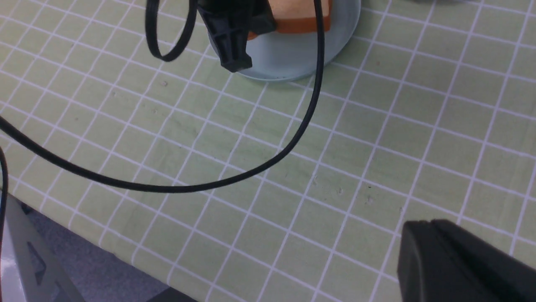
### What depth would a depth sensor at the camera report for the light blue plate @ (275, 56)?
about 45.6 centimeters

